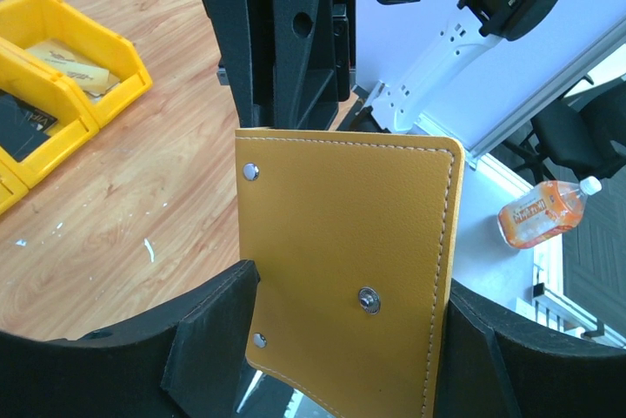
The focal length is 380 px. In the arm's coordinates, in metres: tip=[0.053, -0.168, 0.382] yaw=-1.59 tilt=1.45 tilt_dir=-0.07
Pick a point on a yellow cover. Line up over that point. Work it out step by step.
Yellow cover: pixel (349, 200)
Spot straight below the gripper: (328, 259)
Gap right in the picture ≈ -0.011 m, ignoring height (the point only appears right of the landing spot because of the viewpoint)
Gap up in the picture ≈ 0.001 m
Picture right, in the arm's axes = (cos(yaw), sin(yaw)) = (cos(-1.59), sin(-1.59)) = (-0.019, -1.000)
Picture up, in the arm's axes = (-sin(yaw), cos(yaw)) = (1.000, -0.019)
Move = gap right × picture right + gap up × picture up = -0.011 × (-0.019, -1.000) + 0.001 × (1.000, -0.019) = (0.001, 0.011) m
Target = tip + move = (0.053, -0.168) + (0.001, 0.011) = (0.054, -0.157) m
Distance to move = √(0.001² + 0.011²) = 0.011 m
Lined up already (within 0.02 m)? 0.011 < 0.02, so yes
